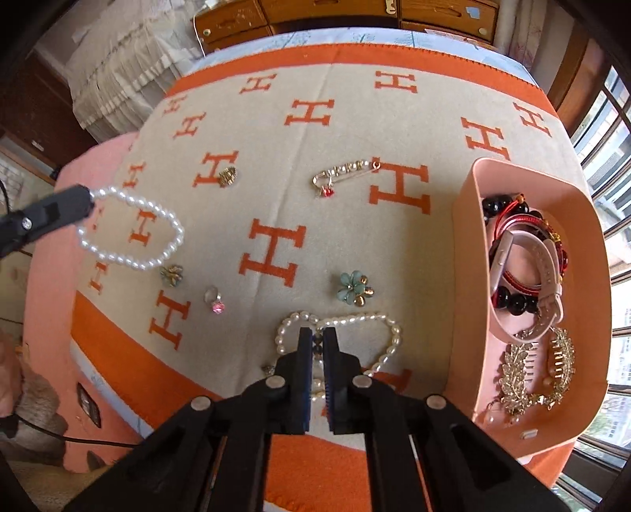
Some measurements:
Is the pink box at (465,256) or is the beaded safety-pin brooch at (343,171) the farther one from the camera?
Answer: The beaded safety-pin brooch is farther.
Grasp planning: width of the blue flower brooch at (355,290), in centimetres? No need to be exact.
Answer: roughly 2 centimetres
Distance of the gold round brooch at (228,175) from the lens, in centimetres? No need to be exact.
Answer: Around 20 centimetres.
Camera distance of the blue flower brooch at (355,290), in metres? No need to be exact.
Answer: Estimated at 0.15 metres.
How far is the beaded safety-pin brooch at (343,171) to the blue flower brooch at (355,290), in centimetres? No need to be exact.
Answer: approx 9 centimetres
